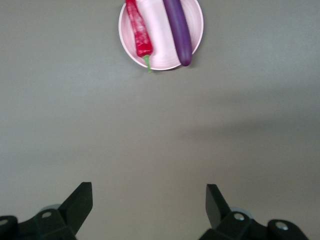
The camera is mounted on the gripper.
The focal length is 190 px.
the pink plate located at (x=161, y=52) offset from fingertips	right: 0.9 centimetres / up: 20.6 centimetres / forward: 33.6 centimetres
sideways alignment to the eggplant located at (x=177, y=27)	right: 4.4 centimetres
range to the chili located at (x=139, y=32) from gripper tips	39.3 centimetres
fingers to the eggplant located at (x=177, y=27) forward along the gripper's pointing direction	28.2 centimetres
